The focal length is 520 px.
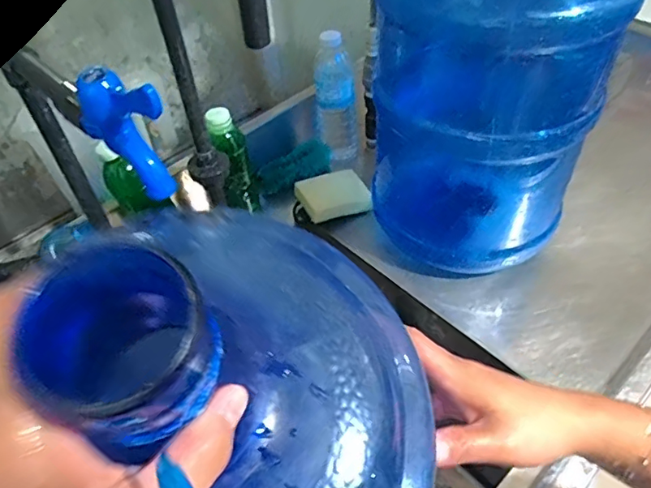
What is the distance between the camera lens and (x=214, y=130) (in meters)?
0.696

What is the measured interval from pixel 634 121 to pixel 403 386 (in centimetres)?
86.0

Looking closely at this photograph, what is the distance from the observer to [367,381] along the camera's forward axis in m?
0.252

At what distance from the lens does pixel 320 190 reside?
753mm

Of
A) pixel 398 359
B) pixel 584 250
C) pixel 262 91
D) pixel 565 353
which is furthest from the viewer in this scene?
pixel 262 91

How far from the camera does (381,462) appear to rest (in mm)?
238

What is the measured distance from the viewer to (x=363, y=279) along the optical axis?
0.311 meters

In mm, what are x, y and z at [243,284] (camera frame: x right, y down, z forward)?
(-42, 20, 264)

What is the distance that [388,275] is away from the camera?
0.700m

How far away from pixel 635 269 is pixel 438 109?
1.260 ft

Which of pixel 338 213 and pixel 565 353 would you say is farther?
pixel 338 213

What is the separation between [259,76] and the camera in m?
0.882

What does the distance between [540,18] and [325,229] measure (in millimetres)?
406

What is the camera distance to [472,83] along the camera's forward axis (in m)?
0.488

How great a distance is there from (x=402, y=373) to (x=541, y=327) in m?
0.434

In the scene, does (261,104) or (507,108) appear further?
(261,104)

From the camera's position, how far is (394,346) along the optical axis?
0.285m

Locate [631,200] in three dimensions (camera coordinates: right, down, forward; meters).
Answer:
(0.451, -0.064, 0.764)

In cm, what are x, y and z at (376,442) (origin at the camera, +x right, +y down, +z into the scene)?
(2.3, 9.2, 24.1)

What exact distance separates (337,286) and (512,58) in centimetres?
30.1

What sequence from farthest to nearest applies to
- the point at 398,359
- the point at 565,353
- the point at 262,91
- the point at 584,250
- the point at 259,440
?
the point at 262,91
the point at 584,250
the point at 565,353
the point at 398,359
the point at 259,440

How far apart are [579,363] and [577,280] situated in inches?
4.96

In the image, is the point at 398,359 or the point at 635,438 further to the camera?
the point at 635,438
